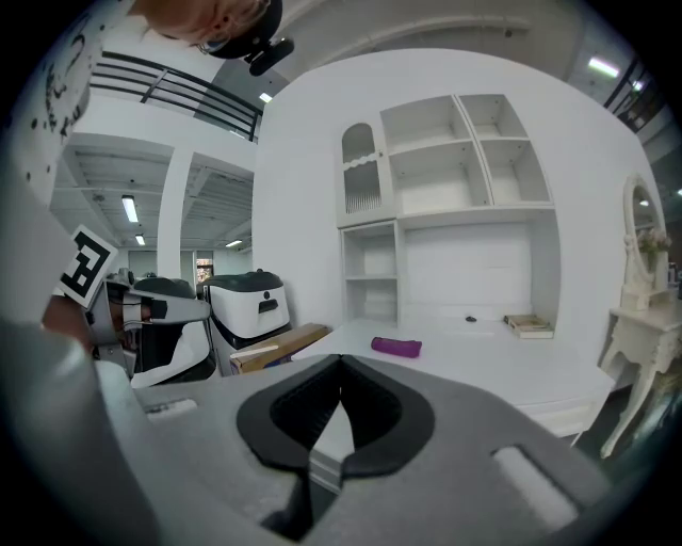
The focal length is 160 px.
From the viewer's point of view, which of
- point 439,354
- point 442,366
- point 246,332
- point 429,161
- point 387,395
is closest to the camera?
point 387,395

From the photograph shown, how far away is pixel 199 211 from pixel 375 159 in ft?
12.24

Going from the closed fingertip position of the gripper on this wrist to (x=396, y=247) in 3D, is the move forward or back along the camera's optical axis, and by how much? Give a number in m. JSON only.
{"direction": "forward", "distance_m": 0.543}

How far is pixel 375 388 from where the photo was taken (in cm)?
7.0

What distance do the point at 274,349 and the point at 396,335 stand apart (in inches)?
22.79

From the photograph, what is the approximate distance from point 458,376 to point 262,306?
103.4cm

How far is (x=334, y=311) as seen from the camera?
110.2 centimetres

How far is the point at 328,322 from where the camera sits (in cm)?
113.4

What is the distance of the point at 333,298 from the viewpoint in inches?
43.38

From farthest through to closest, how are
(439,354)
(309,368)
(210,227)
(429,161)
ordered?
(210,227) → (429,161) → (439,354) → (309,368)

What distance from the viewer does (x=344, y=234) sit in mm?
784

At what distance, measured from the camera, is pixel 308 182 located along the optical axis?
1165mm

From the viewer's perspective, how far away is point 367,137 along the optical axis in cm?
69.3

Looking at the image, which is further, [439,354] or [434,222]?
[434,222]

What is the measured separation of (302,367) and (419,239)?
88.3 centimetres

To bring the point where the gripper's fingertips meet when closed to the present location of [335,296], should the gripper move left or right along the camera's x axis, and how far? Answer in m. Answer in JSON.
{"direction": "left", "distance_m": 0.050}

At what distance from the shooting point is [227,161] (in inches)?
52.72

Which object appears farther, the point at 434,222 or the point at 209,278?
the point at 209,278

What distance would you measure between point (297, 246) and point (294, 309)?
52.5 centimetres

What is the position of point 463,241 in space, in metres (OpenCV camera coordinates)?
(0.608, -0.170, 0.704)

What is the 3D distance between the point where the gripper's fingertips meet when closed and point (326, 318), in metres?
1.07

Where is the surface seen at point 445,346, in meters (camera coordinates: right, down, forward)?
(0.363, 0.252, 0.489)

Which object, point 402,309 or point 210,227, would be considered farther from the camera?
point 210,227

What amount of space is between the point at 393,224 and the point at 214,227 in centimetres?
485.9

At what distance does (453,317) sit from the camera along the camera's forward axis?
2.397ft

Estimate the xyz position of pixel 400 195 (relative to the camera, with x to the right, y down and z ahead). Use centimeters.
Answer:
(29.9, -41.9, 77.9)

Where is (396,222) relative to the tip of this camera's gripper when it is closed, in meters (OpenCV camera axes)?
(0.233, -0.275, 0.540)
